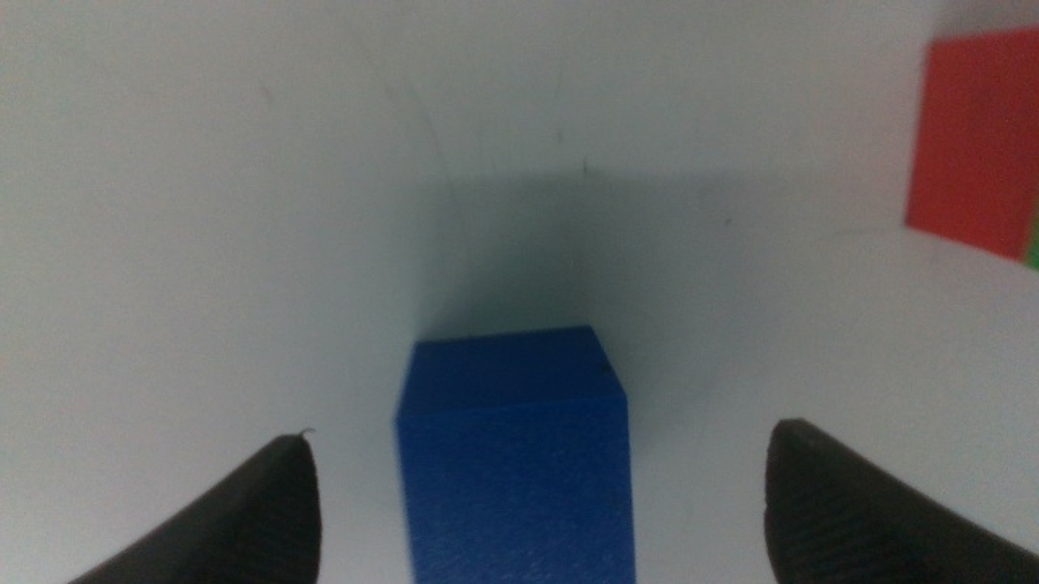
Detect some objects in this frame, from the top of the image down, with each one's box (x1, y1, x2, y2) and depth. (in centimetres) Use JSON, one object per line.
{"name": "red block", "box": [906, 29, 1039, 261], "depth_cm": 16.9}
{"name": "blue block", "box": [396, 328, 635, 584], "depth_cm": 14.8}

